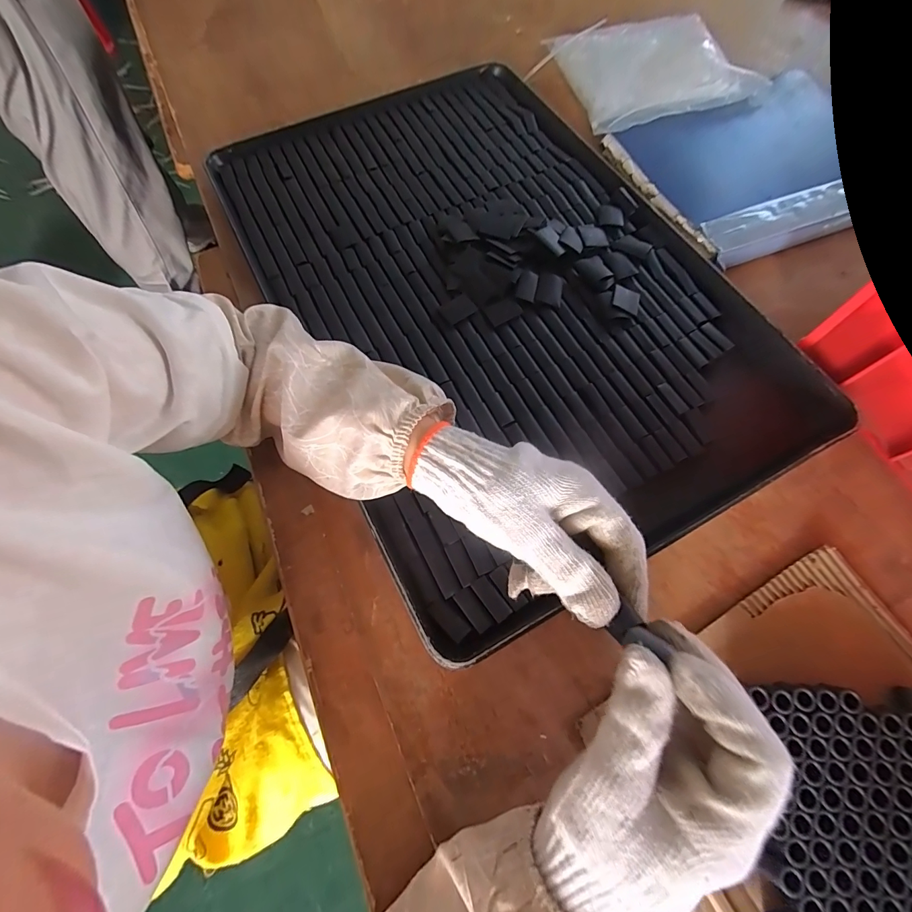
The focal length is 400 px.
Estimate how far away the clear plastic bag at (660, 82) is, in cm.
51.1
